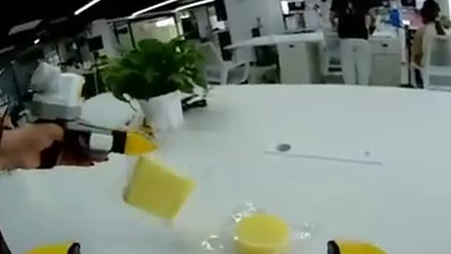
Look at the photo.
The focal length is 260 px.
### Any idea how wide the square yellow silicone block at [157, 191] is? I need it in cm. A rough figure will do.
I'd estimate 9 cm.

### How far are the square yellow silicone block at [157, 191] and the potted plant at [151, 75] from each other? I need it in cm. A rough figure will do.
The distance is about 47 cm.

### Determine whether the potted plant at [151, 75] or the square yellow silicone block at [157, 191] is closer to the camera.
the square yellow silicone block

